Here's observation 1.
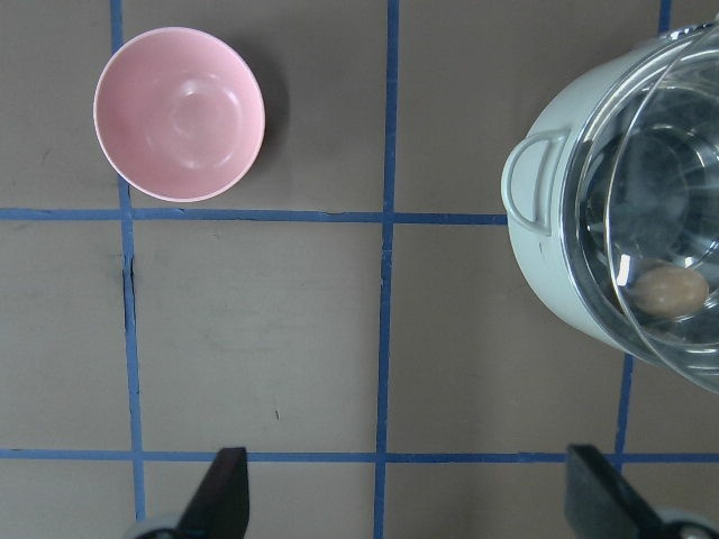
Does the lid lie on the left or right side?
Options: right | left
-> right
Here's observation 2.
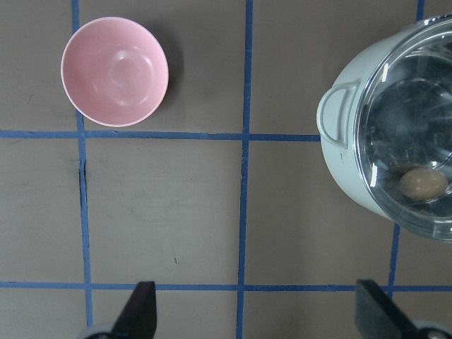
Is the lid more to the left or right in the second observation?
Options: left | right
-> right
